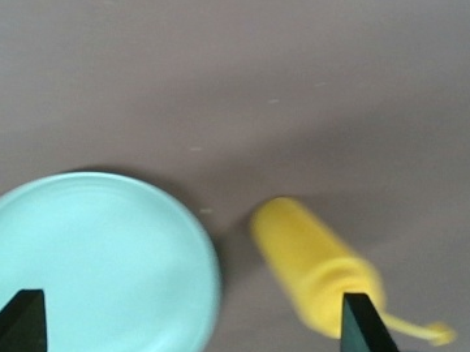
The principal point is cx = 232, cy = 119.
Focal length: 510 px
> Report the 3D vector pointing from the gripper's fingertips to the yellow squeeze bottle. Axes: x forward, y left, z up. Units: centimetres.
[13.5, -5.9, -2.7]
